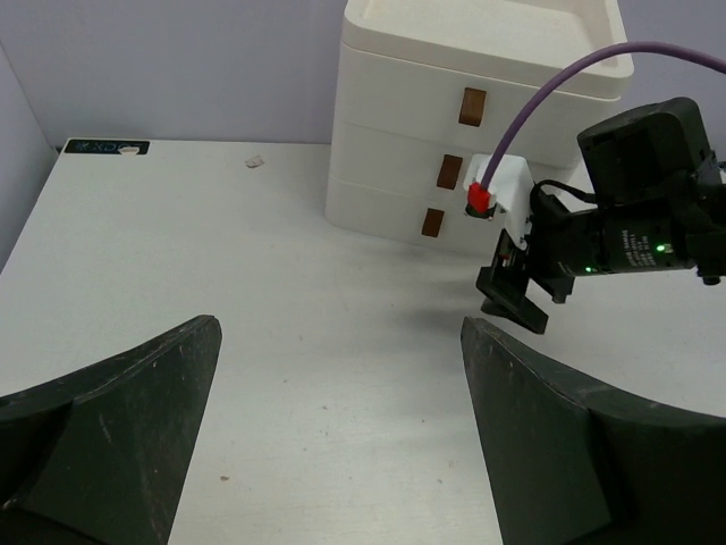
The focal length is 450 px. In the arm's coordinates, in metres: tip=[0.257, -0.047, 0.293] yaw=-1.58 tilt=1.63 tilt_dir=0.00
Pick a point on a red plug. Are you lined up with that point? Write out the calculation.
Red plug: pixel (479, 200)
Spot straight below the gripper: (302, 533)
Offset right in the image ≈ 0.114 m
Offset up in the image ≈ 0.193 m
Image right, in the arm's axes = (cos(yaw), sin(yaw)) = (cos(-1.58), sin(-1.58)) = (-0.009, -1.000)
Image up, in the arm's axes = (-sin(yaw), cos(yaw)) = (1.000, -0.009)
Move = offset right · image right + offset up · image up = 0.114 · (-0.009, -1.000) + 0.193 · (1.000, -0.009) = (0.192, -0.116) m
Goal = tip + move = (0.257, -0.047) + (0.192, -0.116) = (0.449, -0.163) m
Distance to move = √(0.192² + (-0.116)²) = 0.224 m
Lined up (within 0.02 m)? 0.224 ≥ 0.02, so no
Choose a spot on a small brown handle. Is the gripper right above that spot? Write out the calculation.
Small brown handle: pixel (450, 172)
Spot straight below the gripper: (302, 533)
Offset right in the image ≈ 0.127 m
Offset up in the image ≈ 0.321 m
Image right, in the arm's axes = (cos(yaw), sin(yaw)) = (cos(-1.58), sin(-1.58)) = (-0.009, -1.000)
Image up, in the arm's axes = (-sin(yaw), cos(yaw)) = (1.000, -0.009)
Move = offset right · image right + offset up · image up = 0.127 · (-0.009, -1.000) + 0.321 · (1.000, -0.009) = (0.320, -0.130) m
Goal = tip + move = (0.257, -0.047) + (0.320, -0.130) = (0.577, -0.177) m
Distance to move = √(0.320² + (-0.130)²) = 0.345 m
Lined up (within 0.02 m)? 0.345 ≥ 0.02, so no
